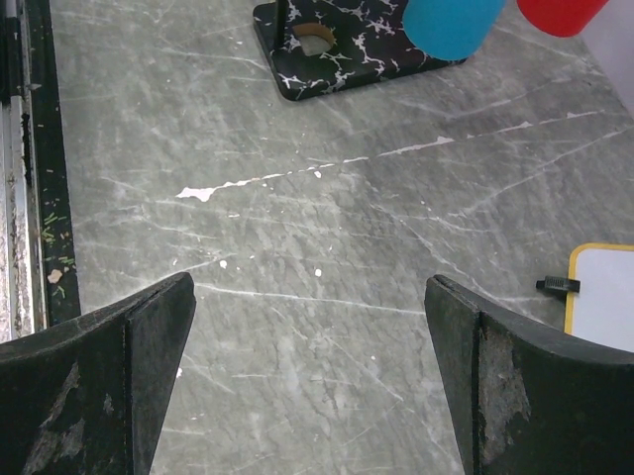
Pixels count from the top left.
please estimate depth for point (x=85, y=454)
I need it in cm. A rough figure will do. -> ~8 centimeters
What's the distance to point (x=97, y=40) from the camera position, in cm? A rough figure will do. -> ~46 centimeters
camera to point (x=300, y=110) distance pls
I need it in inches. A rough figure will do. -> ~18 inches
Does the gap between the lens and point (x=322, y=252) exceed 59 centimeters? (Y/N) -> N
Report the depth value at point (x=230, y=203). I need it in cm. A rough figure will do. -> ~41 centimeters
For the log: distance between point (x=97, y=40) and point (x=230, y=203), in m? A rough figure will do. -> ~0.27 meters
